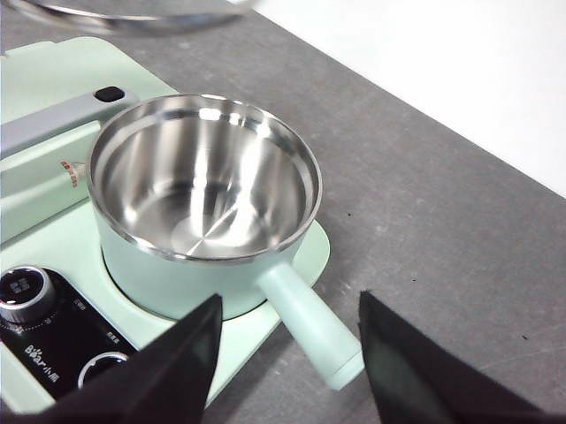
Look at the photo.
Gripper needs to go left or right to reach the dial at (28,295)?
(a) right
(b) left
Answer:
b
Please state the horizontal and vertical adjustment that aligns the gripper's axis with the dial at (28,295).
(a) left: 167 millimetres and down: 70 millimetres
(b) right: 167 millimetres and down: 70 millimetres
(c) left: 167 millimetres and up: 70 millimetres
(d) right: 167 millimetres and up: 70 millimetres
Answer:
a
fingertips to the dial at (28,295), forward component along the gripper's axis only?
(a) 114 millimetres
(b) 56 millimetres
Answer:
a
